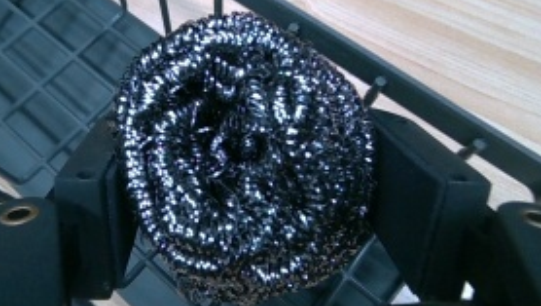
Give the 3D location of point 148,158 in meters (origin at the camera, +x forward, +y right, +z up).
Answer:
(0.078, -0.023, -0.001)

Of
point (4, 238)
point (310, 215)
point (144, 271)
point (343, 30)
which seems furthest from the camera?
point (343, 30)

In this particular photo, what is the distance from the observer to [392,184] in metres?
0.088

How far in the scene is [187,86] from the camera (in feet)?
0.268

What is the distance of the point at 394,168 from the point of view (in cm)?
8.7

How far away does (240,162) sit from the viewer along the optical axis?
8.1 centimetres

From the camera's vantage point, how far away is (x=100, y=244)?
0.072 m

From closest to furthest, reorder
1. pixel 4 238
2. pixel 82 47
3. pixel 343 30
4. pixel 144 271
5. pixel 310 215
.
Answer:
1. pixel 4 238
2. pixel 310 215
3. pixel 144 271
4. pixel 82 47
5. pixel 343 30

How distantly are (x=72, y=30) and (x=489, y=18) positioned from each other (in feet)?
0.755

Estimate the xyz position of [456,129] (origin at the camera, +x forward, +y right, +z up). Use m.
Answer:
(0.105, 0.043, 0.006)

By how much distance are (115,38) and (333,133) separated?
0.163 metres

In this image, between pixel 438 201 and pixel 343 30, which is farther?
pixel 343 30

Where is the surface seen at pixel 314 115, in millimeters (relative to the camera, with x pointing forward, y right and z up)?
(82, 8, 7)

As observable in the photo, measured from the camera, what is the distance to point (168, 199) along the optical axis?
0.076m

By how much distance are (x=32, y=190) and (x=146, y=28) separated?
9.7 cm

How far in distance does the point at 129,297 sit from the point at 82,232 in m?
0.110

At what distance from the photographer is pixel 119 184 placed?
3.10 inches

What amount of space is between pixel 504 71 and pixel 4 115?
0.255m

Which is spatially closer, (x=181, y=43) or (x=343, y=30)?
(x=181, y=43)

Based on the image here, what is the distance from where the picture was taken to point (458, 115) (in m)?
0.101

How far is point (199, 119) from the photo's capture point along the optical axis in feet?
0.266

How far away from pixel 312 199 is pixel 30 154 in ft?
0.499
